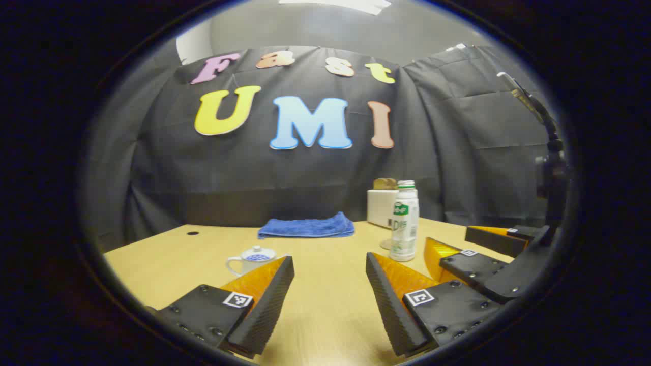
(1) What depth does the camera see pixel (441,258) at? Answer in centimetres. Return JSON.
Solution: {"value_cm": 7.8}
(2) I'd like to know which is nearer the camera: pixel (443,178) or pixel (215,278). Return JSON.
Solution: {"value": "pixel (215,278)"}
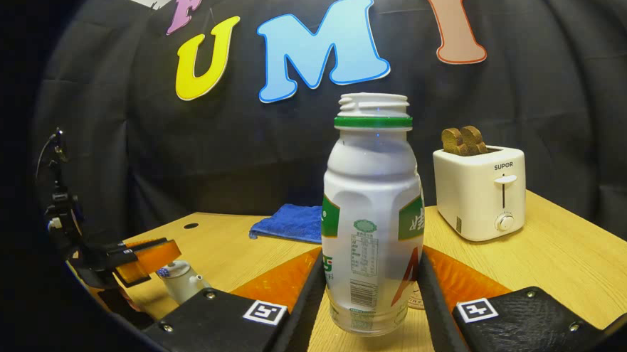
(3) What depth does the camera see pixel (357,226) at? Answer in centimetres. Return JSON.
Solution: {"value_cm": 9.5}
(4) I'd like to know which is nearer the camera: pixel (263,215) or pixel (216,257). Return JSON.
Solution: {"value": "pixel (216,257)"}
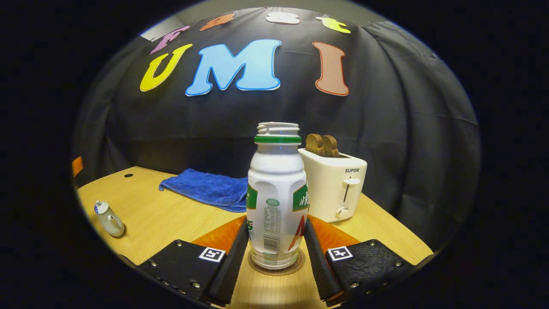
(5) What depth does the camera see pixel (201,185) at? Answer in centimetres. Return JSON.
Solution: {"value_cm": 36.7}
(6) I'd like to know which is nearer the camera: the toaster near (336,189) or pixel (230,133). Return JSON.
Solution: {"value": "toaster near (336,189)"}
